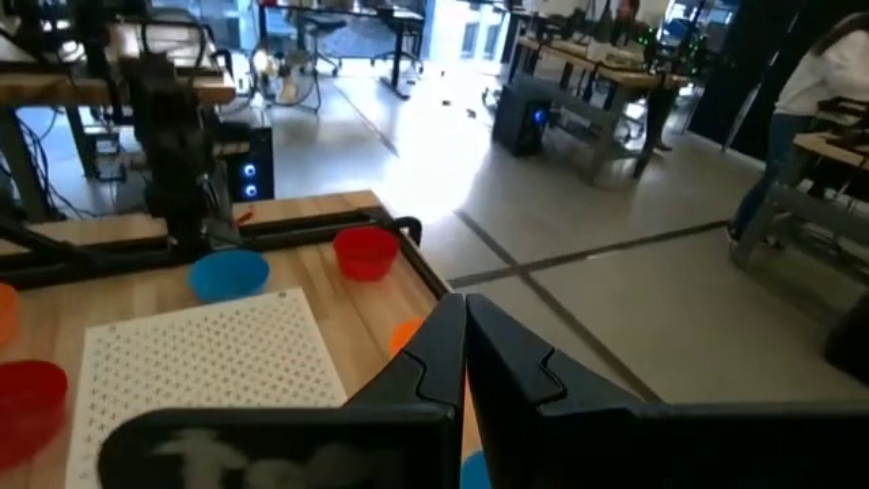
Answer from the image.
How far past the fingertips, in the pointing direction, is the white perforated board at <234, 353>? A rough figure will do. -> About 0.28 metres along the axis.
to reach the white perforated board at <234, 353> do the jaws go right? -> No.
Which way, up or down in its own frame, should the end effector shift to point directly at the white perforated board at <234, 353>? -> You'd move down.
